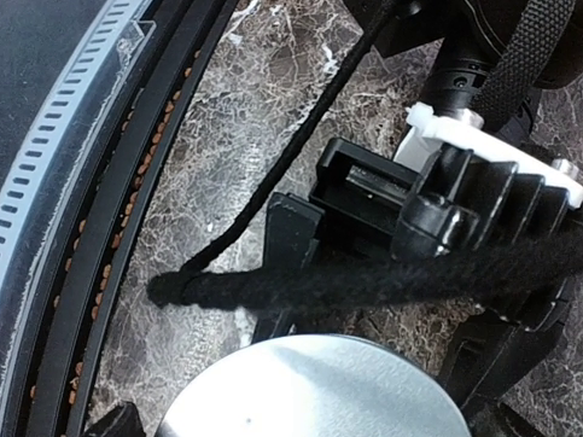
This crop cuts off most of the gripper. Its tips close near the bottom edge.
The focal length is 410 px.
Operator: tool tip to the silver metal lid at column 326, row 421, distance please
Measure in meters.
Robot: Close to 0.006 meters.
